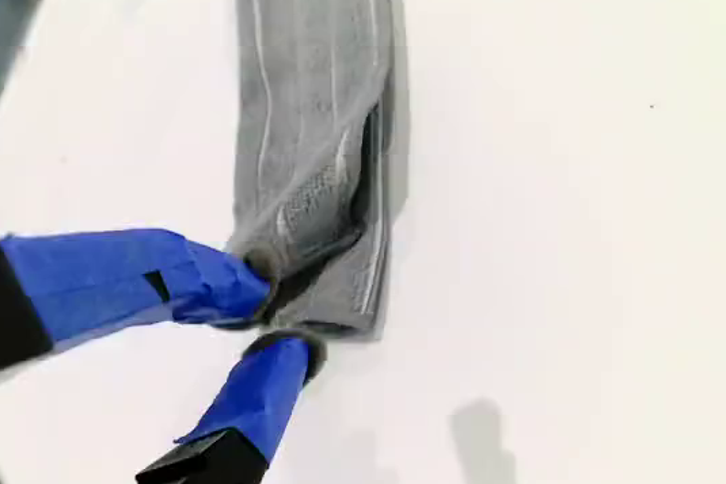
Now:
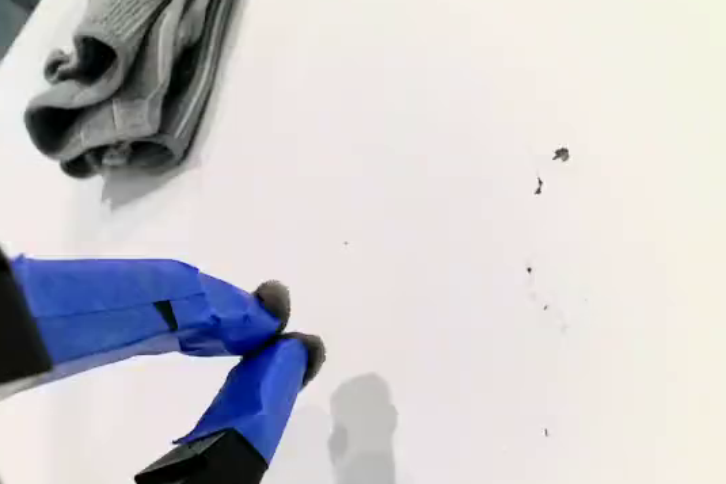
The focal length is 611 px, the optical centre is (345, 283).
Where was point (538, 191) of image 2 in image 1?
out of view
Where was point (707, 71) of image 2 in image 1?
out of view
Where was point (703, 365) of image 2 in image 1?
out of view
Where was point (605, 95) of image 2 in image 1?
out of view
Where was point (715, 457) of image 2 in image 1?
out of view
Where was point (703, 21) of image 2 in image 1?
out of view
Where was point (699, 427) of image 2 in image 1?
out of view
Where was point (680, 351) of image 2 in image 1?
out of view
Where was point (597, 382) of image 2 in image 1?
out of view
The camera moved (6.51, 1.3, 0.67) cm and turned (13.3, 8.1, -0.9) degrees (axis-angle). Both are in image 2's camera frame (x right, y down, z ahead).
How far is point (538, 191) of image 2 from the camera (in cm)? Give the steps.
In image 1: out of view, so can't triangulate
Depth by eye ≈ 14.5 cm
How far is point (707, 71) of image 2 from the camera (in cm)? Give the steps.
In image 1: out of view, so can't triangulate
Depth by eye ≈ 12.7 cm
